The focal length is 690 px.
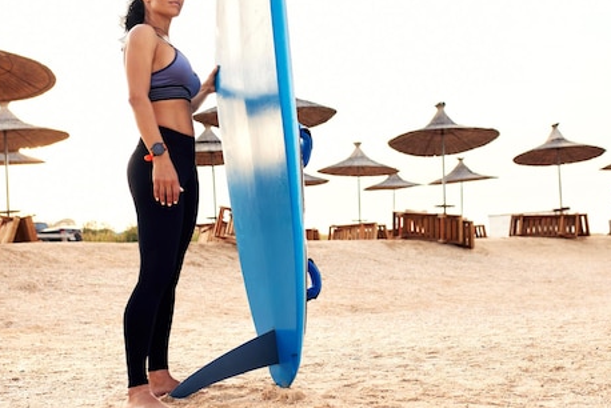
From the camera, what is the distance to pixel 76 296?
7.65 m

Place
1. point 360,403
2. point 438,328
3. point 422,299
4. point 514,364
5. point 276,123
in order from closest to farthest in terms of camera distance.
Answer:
point 276,123 → point 360,403 → point 514,364 → point 438,328 → point 422,299

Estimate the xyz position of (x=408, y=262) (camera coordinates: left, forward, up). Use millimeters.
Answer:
(-1687, 11183, -945)

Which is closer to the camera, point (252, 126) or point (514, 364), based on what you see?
point (252, 126)

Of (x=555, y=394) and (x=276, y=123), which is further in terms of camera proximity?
(x=555, y=394)

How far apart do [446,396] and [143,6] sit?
6.58ft

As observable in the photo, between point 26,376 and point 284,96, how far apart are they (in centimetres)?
253

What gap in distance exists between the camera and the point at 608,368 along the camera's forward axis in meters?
3.26

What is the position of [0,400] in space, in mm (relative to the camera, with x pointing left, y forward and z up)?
(1359, 3186, -877)

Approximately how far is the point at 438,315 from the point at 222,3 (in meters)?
4.31

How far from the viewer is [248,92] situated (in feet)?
8.49

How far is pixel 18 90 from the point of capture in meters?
9.71

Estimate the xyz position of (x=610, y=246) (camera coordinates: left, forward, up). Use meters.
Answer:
(-6.75, 14.95, -0.93)

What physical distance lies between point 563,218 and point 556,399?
1421 centimetres

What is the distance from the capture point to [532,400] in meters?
2.69

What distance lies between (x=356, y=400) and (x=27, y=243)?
8449 millimetres

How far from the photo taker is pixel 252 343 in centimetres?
271

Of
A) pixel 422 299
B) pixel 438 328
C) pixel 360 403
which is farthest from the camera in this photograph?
pixel 422 299

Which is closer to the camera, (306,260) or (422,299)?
(306,260)

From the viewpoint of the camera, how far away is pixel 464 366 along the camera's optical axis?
137 inches

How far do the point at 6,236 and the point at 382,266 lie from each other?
6.04 metres

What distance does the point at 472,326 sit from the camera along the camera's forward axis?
5.33m

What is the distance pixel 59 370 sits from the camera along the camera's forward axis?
407cm
